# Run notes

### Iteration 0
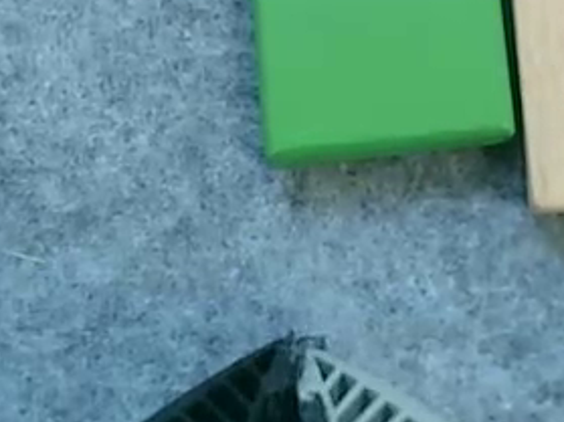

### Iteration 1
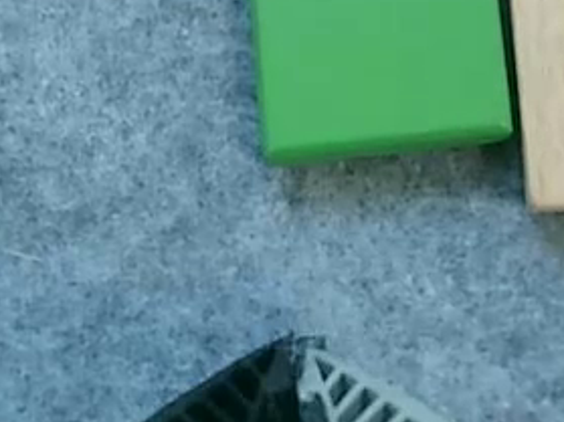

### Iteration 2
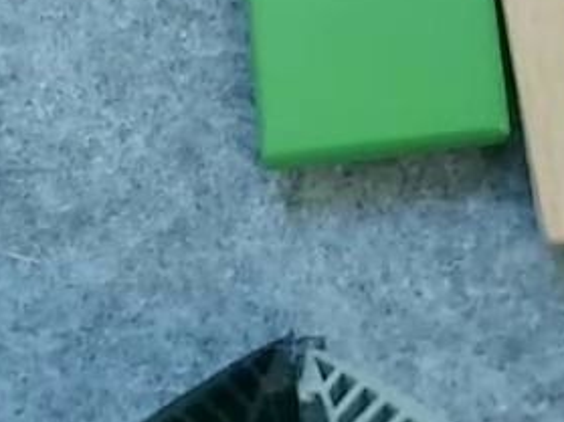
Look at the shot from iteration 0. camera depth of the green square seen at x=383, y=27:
5 inches
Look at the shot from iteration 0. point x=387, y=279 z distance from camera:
5 inches
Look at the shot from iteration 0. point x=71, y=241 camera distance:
5 inches
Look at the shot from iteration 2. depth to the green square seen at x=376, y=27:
5 inches
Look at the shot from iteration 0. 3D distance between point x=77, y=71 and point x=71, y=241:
1 inch
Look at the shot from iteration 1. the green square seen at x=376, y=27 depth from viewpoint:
5 inches
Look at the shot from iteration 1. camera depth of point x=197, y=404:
4 inches
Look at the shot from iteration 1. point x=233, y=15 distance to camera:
5 inches
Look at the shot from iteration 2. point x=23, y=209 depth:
6 inches
